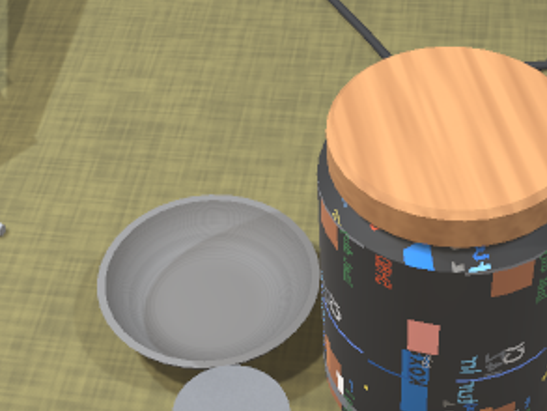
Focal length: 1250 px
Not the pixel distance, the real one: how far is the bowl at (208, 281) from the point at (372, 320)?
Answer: 11.5 cm
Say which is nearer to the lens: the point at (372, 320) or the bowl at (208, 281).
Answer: the point at (372, 320)
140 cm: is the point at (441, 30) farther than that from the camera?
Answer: no
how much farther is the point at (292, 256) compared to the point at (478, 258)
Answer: 12.5 cm
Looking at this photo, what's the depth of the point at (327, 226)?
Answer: 38.6 cm
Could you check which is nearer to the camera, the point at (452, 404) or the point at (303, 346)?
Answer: the point at (452, 404)
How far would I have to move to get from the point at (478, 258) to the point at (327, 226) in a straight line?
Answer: 4.9 cm
